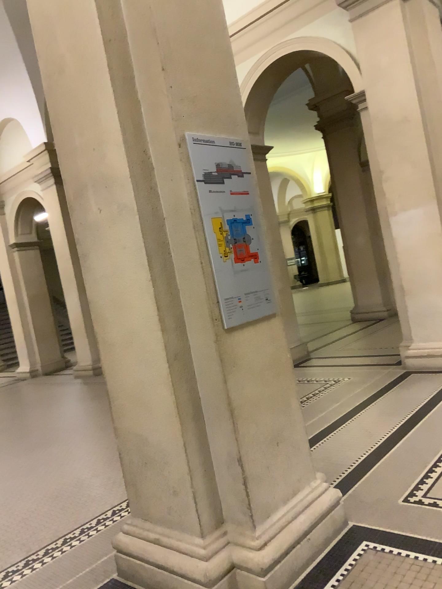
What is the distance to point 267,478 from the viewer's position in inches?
89.6

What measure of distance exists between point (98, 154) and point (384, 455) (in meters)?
2.64

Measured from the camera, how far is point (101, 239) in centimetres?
241

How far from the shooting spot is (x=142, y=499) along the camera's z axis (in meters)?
2.51

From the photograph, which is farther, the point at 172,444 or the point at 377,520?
the point at 377,520

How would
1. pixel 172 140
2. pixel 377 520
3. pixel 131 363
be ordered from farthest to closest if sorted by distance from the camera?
pixel 377 520 → pixel 131 363 → pixel 172 140

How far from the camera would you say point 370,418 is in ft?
13.4

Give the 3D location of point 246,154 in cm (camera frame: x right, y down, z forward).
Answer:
(13, -69, 251)

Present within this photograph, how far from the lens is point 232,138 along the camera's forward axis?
246 centimetres

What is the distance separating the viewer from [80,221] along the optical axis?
251cm

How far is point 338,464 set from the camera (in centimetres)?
329

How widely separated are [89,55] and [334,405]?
3.58m

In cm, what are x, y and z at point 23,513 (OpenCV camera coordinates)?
(-141, 161, 351)

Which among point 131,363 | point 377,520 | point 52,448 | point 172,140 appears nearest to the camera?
point 172,140

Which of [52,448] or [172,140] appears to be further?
[52,448]

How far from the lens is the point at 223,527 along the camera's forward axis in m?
2.27

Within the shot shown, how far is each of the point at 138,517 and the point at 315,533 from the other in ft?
2.96

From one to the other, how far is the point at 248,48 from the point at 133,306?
1.50 m

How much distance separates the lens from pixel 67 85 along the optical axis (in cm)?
240

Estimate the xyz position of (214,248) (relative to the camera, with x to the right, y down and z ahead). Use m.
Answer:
(-0.03, -0.18, 2.26)

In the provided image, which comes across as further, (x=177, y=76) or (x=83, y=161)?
(x=83, y=161)

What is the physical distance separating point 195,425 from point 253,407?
0.28 m

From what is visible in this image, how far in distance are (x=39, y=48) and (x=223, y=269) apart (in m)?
1.51
